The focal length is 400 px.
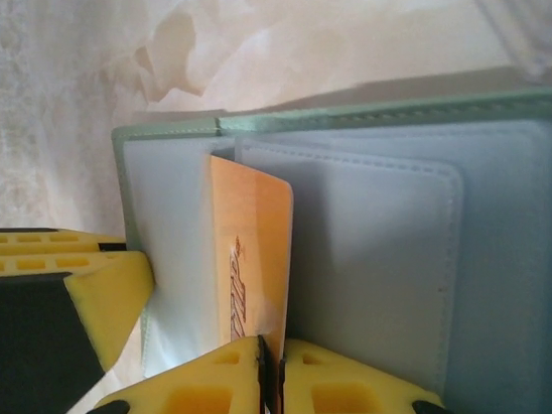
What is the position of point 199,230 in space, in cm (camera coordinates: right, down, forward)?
(-2.4, 0.7, 12.5)

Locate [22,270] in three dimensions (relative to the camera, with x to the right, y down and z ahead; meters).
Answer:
(-0.076, 0.019, 0.117)

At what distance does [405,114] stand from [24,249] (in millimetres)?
134

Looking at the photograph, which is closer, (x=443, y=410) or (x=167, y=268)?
(x=443, y=410)

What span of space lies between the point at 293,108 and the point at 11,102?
0.289 m

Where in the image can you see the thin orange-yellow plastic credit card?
[250,254]

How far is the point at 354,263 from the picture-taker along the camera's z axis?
83 millimetres

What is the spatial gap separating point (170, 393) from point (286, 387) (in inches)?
0.79

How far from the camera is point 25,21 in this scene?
0.243 m

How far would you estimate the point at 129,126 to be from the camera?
159mm

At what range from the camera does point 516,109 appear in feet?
0.201

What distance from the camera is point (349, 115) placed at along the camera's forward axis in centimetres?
8.4

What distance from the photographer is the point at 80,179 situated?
0.683 feet

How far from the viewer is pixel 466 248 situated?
0.067 m

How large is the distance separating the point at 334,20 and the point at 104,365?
11.9 cm

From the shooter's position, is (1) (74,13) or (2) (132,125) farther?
(1) (74,13)

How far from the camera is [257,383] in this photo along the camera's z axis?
0.229 ft

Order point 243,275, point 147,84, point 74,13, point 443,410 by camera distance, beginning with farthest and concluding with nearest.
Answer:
point 74,13 > point 147,84 > point 243,275 > point 443,410
